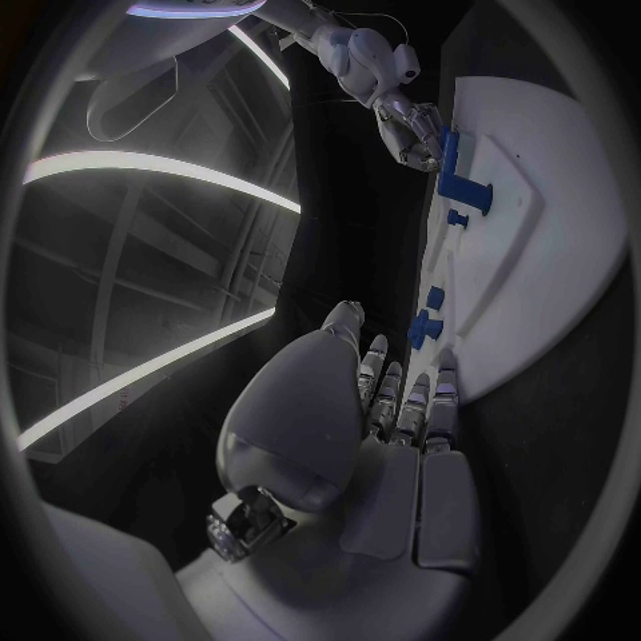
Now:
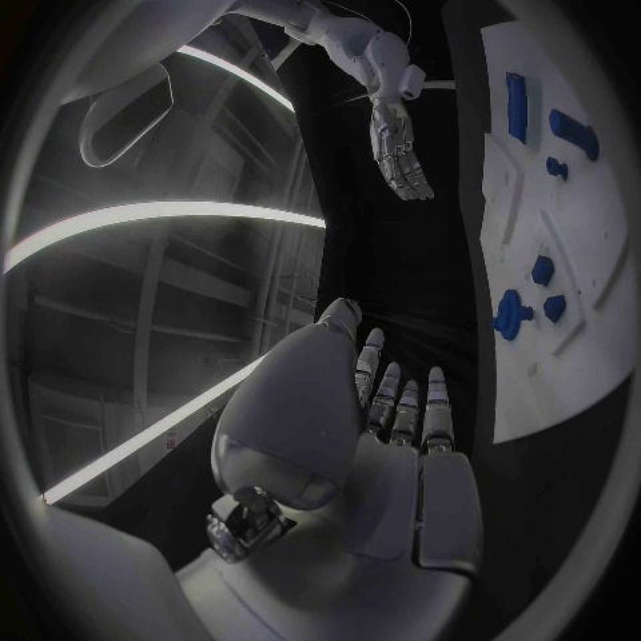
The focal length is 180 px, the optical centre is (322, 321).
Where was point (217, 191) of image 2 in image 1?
[200, 152]
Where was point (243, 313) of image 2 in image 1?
[208, 281]
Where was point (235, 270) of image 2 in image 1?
[206, 236]
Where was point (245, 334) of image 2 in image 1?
[207, 303]
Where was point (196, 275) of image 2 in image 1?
[167, 234]
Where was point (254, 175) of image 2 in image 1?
[240, 145]
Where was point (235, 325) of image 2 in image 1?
[199, 292]
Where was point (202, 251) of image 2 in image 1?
[176, 211]
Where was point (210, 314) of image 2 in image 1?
[175, 276]
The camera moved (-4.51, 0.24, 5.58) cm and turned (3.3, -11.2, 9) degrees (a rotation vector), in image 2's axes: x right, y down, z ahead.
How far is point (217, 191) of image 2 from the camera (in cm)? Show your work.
Same point in image 1: (200, 152)
Lens distortion: too large to triangulate
Depth ≈ 193.3 cm
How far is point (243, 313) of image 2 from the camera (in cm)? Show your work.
Same point in image 1: (208, 281)
Lens distortion: too large to triangulate
Depth ≈ 245.6 cm
